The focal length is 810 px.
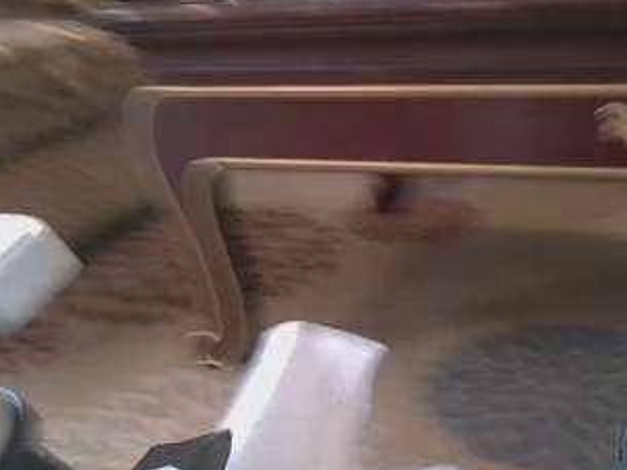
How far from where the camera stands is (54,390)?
46.61 inches

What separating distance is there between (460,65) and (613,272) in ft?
2.11

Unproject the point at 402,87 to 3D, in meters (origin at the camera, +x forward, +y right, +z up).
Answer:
(0.918, 0.102, 0.166)

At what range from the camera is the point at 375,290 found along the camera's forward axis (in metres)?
1.39

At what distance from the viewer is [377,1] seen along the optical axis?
0.87 metres

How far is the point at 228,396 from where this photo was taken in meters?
1.11

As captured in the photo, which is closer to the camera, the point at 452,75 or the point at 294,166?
the point at 452,75

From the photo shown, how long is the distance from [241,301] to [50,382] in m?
0.31

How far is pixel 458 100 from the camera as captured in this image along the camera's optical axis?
2.943 ft

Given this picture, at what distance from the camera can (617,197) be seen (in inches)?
66.32

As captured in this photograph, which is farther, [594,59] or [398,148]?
[398,148]

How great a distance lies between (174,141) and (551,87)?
1.607 ft

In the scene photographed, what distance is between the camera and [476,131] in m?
0.90

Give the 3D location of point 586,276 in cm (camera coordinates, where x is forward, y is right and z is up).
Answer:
(134.8, 46.7, -7.1)

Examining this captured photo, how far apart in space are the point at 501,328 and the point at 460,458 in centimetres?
33.6

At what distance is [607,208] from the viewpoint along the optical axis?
165.0cm

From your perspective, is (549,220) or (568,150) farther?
(549,220)

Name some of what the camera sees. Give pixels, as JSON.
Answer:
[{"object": "white trash", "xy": [303, 410]}]
